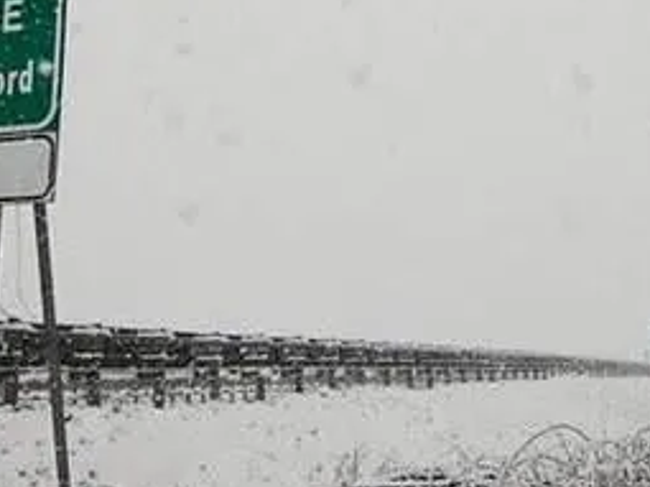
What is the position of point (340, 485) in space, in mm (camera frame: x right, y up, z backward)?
(175, -2192, -9172)

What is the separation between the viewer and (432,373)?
30.1 meters

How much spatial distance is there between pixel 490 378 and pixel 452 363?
557 centimetres

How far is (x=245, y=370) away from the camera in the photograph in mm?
19740

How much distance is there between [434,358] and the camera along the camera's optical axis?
3222 centimetres

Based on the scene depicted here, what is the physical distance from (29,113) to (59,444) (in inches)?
123

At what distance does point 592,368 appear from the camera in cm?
6013

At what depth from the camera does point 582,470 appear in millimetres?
8380

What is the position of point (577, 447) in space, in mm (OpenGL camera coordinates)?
(2451, -1969, -9386)

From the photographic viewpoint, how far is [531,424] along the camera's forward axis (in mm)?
25557

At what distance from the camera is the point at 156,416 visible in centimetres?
1479

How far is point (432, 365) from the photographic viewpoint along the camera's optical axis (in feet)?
101

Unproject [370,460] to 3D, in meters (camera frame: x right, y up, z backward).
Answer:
(0.82, -3.58, -16.64)

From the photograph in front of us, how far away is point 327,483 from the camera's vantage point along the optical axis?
45.8ft

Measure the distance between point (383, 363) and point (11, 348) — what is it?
14381 millimetres

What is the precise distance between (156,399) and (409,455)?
15.2 ft
